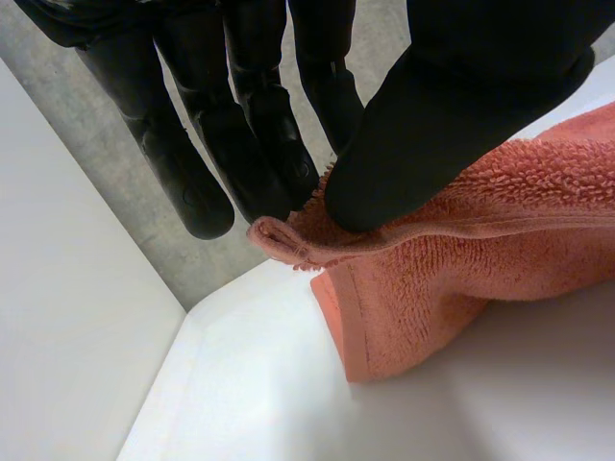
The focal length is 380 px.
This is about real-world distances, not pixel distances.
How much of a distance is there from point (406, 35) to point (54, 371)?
646 millimetres

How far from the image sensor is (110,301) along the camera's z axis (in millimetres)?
463

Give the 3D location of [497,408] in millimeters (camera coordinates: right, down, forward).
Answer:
(87, 81, 172)

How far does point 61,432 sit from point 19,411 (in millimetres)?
37

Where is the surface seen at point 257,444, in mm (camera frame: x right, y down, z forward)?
(-33, 136, 241)

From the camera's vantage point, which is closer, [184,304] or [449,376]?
[449,376]

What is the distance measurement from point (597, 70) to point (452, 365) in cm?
65.2

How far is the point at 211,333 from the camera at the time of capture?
0.47 meters

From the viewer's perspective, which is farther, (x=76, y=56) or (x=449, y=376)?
(x=76, y=56)

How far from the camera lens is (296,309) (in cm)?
39.2

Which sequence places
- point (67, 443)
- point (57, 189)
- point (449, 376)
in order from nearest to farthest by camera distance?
point (449, 376), point (67, 443), point (57, 189)

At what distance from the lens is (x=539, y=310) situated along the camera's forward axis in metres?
0.21

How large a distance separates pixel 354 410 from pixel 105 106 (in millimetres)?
581

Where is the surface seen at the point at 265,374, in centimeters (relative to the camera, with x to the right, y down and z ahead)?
(-3.6, 11.7, 31.3)

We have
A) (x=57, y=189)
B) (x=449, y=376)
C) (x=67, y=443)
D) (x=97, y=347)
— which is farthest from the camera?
(x=57, y=189)

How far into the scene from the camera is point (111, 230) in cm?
56.7

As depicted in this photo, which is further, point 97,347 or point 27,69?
point 27,69

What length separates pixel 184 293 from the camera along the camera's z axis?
65.7cm

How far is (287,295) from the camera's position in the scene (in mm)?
443

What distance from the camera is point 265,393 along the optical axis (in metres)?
0.29

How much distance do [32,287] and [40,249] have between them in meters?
0.06

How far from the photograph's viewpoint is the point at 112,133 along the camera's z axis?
590 mm

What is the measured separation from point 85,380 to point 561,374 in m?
0.38
